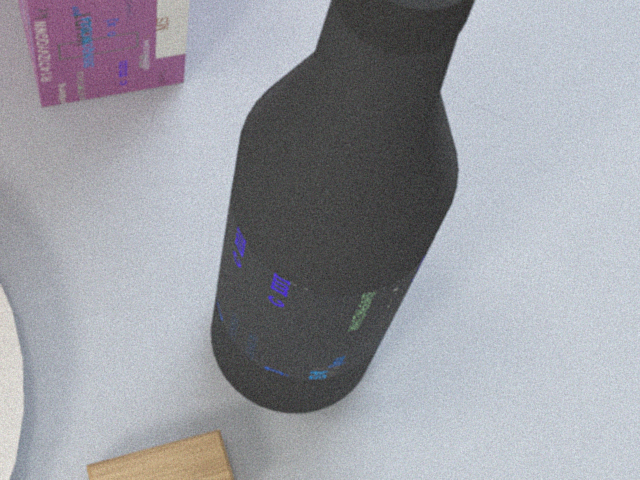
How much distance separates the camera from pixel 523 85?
52.8 centimetres

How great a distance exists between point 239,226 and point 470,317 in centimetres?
15.1

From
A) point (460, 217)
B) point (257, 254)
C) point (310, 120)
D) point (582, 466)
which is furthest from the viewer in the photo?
point (460, 217)

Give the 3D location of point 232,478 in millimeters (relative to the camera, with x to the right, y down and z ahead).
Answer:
(-29, 80, 435)

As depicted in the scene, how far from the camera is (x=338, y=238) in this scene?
1.074 ft

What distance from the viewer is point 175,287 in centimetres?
47.2

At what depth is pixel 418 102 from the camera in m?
0.292

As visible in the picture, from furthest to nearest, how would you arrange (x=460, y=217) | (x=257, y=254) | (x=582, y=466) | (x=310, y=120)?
(x=460, y=217) → (x=582, y=466) → (x=257, y=254) → (x=310, y=120)

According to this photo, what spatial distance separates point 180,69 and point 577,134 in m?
0.161

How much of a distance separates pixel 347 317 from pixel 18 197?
0.542ft

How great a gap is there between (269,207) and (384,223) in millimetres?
30

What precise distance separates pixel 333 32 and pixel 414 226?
6.9cm

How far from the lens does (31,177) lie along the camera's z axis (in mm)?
483

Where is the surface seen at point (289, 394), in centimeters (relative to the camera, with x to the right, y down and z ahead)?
(-1.0, 5.2, 43.8)

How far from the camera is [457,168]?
0.346 meters

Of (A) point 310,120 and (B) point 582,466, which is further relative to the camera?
(B) point 582,466

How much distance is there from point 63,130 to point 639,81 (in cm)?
23.6

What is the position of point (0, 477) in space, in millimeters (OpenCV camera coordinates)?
(-104, 77, 421)

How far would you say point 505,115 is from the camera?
52.1cm

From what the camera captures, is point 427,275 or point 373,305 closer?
point 373,305

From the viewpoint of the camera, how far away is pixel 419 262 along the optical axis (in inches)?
14.23

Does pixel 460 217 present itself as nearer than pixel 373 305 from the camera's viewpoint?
No

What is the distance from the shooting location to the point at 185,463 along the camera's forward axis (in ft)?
1.424
